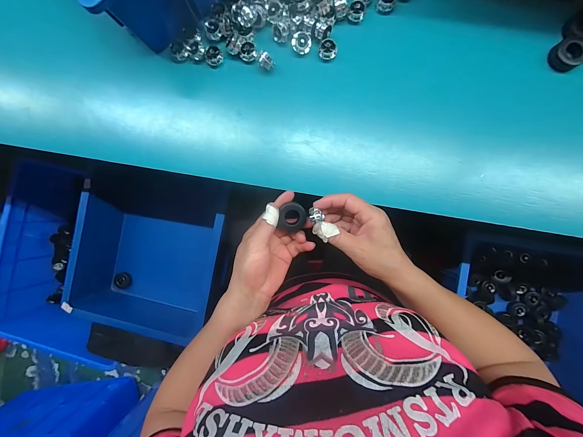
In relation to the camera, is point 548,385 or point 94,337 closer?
point 548,385

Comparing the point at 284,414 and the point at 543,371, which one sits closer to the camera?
the point at 284,414

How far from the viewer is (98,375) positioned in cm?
130.6

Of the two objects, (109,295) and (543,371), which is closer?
(543,371)

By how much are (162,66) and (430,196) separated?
1.390 feet

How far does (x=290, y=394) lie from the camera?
20.9cm

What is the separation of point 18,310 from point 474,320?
148.2 cm

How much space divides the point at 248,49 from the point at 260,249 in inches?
10.79

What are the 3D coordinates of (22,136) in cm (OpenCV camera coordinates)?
(-40.6, -12.4, 37.6)

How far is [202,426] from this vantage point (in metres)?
0.205

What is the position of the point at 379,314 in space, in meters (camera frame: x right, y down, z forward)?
(0.100, 0.109, 0.283)

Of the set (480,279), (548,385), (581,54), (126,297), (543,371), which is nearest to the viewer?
(548,385)

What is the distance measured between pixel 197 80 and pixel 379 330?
1.312ft

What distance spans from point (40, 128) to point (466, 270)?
2.579 feet

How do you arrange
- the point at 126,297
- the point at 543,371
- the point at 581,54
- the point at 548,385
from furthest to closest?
the point at 126,297 > the point at 581,54 > the point at 543,371 > the point at 548,385

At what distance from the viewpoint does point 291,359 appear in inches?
9.32

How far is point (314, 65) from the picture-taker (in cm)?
35.1

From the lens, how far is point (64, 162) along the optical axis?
98.8cm

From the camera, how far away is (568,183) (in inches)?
13.01

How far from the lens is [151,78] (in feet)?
1.202

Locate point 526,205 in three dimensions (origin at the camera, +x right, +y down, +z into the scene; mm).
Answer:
(310, -17, 327)

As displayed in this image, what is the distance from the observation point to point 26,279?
38.43 inches

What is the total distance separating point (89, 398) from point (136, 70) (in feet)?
5.159
